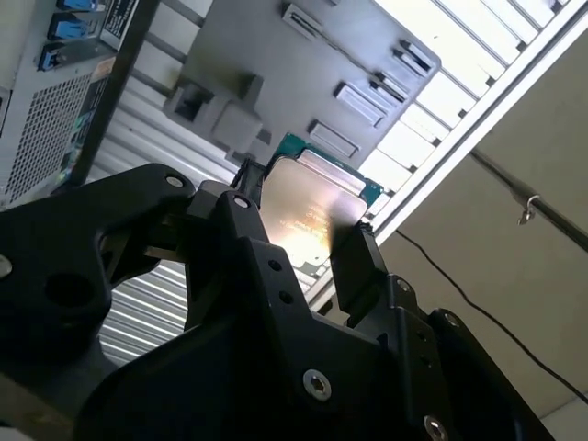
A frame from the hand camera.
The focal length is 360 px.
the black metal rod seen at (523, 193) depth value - 566 mm.
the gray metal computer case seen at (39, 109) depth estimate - 259 mm.
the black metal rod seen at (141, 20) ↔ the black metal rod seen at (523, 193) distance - 571 mm.
